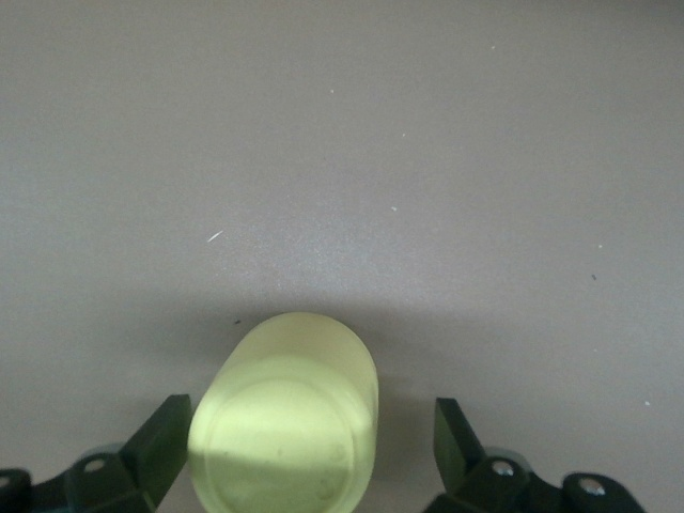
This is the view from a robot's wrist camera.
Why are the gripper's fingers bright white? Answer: The gripper's fingers are actually black, not white.
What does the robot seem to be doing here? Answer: Grasping a yellow cup
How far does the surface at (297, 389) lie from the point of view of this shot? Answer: 4.7 inches
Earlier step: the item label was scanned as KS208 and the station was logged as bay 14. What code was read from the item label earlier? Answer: The item label was scanned as KS208.
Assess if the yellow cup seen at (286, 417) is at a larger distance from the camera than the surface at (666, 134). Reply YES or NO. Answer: NO
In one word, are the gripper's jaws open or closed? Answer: Open
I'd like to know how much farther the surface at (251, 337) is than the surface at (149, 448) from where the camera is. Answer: 2.0 inches
